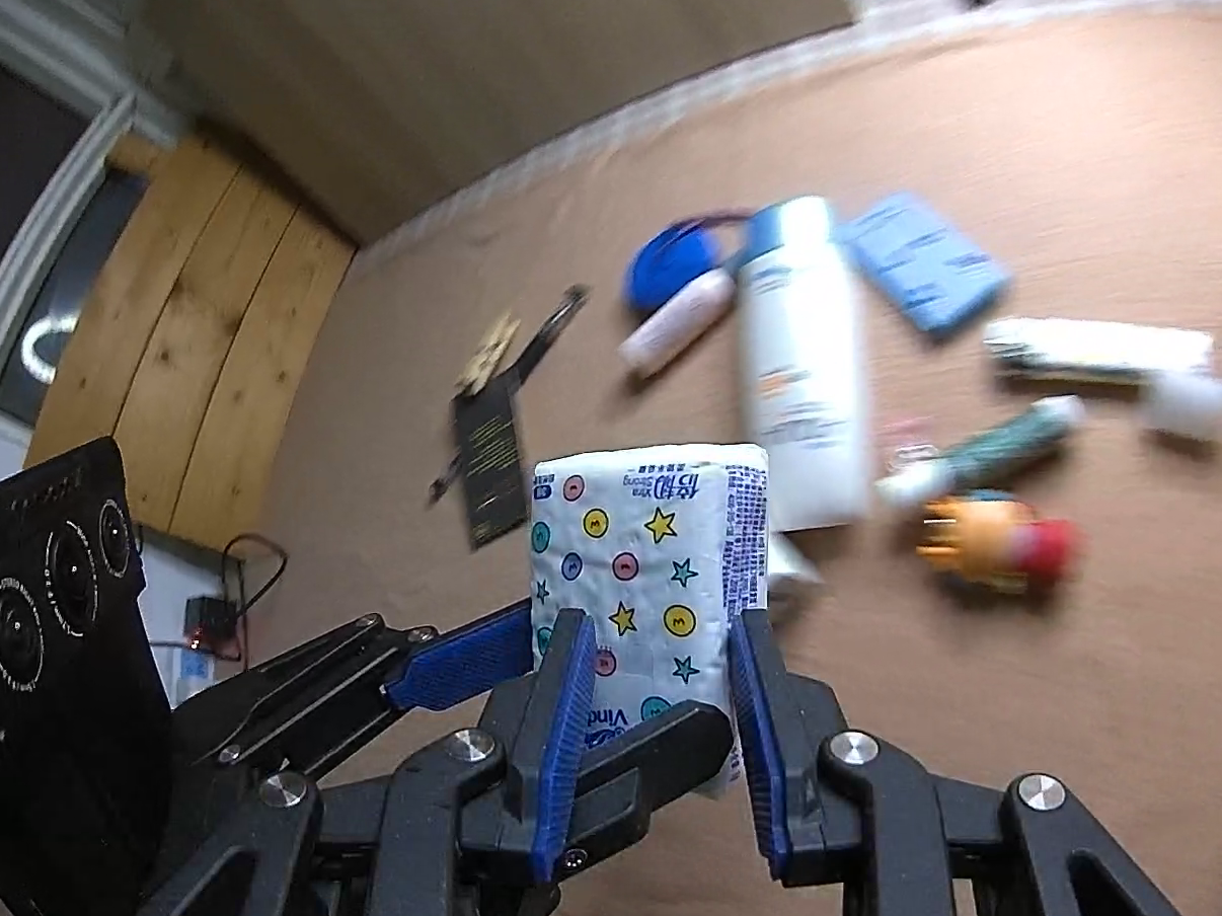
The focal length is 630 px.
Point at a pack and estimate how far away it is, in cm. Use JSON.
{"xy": [647, 565], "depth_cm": 13.7}
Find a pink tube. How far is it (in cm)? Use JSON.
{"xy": [673, 332], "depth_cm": 28.5}
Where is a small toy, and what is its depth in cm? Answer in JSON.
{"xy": [997, 540], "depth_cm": 17.4}
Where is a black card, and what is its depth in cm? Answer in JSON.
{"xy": [490, 474], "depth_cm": 33.4}
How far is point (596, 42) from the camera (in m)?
0.374
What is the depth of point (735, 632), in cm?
12.6
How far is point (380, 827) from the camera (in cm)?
6.6
